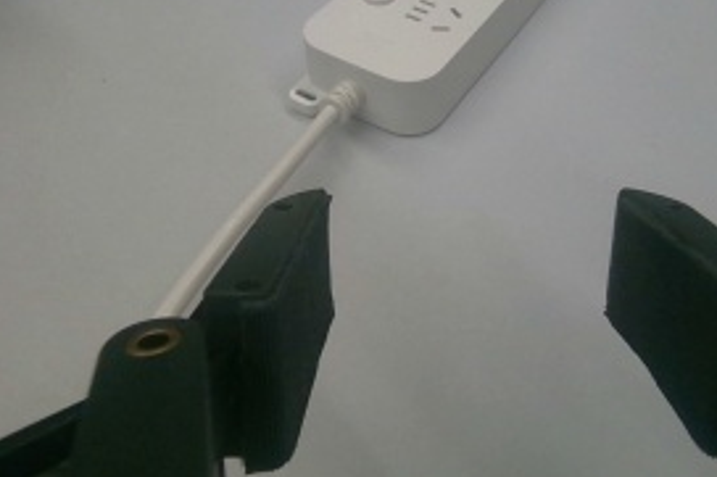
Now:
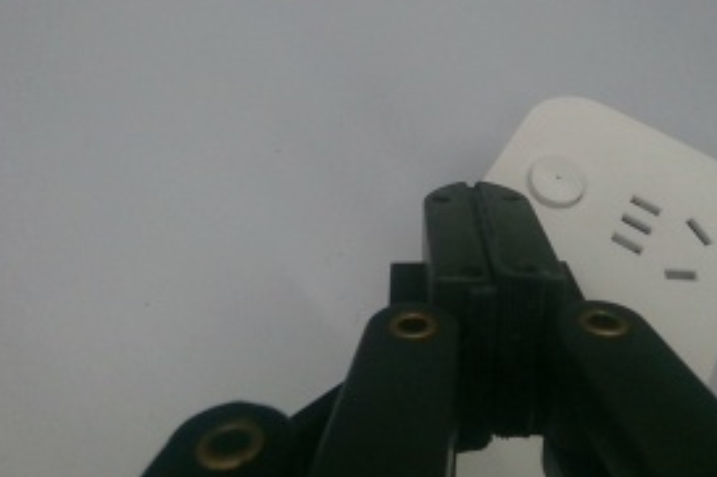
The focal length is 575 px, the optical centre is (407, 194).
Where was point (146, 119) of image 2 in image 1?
out of view
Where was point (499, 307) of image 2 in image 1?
moved
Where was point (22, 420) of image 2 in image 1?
out of view
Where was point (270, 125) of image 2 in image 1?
out of view
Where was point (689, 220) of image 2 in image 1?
out of view
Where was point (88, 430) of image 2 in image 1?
out of view
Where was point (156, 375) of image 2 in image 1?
out of view
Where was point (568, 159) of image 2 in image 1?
out of view
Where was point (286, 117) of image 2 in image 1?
out of view
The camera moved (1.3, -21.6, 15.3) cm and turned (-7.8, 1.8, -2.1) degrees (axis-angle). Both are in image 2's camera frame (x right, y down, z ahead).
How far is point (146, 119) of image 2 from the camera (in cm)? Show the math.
Match in image 1: out of view, so can't triangulate
Depth by eye: about 19.3 cm
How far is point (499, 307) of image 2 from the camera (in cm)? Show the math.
Match in image 1: it moved, so can't triangulate
Depth by eye: about 7.7 cm
